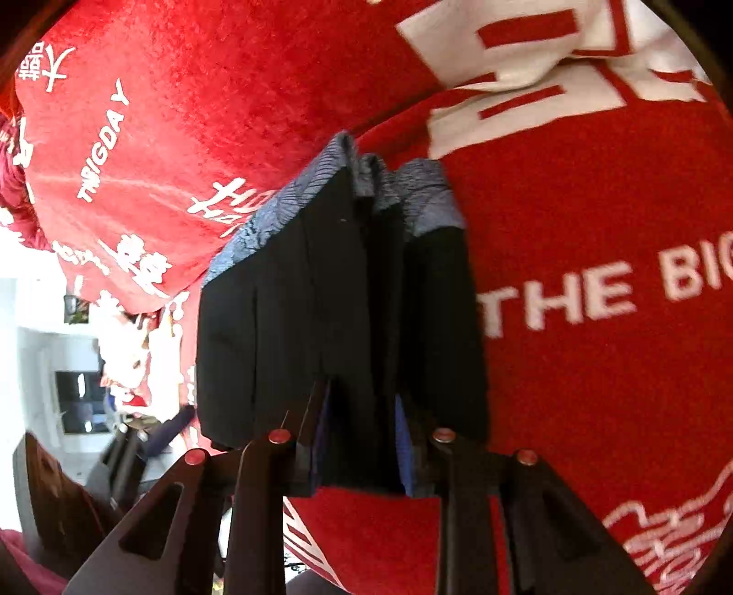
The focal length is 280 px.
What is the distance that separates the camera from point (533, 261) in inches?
5.19

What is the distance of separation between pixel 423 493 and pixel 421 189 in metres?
0.143

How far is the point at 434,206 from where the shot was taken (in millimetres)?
139

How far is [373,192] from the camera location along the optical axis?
0.494ft

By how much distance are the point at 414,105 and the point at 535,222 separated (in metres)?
0.129

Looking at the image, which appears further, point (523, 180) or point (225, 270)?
point (225, 270)

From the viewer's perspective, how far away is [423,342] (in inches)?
5.17

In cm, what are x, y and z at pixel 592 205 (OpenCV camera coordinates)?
(12.8, -5.9, 10.8)

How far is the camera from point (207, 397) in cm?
24.1

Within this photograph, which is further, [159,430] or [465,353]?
[159,430]

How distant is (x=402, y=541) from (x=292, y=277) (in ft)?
0.678

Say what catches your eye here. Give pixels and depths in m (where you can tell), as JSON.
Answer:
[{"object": "pants", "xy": [339, 320], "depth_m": 0.140}, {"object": "cloth", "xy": [595, 206]}]

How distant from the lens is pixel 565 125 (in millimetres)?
116

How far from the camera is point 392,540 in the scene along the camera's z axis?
0.163 meters

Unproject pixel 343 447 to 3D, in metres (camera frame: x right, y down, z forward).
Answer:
(-0.008, 0.064, 0.123)

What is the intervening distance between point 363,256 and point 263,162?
0.592 feet

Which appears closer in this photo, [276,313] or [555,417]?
[555,417]

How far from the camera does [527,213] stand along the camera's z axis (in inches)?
5.32
